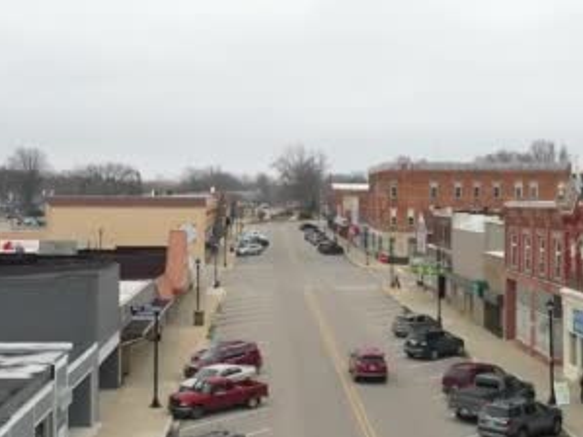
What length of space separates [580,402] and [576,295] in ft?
18.9

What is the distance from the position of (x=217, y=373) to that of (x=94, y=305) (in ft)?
20.9

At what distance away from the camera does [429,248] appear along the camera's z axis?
78.8 m

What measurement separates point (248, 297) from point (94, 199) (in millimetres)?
15958

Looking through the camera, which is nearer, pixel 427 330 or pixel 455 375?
pixel 455 375

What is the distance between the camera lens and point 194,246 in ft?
251

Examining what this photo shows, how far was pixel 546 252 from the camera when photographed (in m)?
45.6

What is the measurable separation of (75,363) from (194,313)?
31.4 m

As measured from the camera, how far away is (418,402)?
37347 millimetres

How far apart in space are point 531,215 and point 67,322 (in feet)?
79.8

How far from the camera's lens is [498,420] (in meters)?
30.4

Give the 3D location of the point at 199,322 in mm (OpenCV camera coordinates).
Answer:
(-5098, 5805, 57145)

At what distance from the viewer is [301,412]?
3512 cm

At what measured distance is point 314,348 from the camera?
50.0 metres

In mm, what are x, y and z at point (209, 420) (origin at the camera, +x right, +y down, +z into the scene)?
(-2728, 6728, 34282)

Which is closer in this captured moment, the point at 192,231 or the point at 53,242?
the point at 53,242

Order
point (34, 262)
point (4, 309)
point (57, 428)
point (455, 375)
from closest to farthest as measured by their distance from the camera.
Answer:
point (57, 428) < point (4, 309) < point (455, 375) < point (34, 262)

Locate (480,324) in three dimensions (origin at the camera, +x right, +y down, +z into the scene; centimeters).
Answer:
(1084, 609, 5864)

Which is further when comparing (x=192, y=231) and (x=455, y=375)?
(x=192, y=231)

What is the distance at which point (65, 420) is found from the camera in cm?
2723

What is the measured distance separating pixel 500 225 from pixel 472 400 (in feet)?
83.2

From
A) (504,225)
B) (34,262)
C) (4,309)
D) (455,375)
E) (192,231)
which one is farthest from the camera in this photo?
(192,231)

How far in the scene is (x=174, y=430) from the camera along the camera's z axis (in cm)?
3261
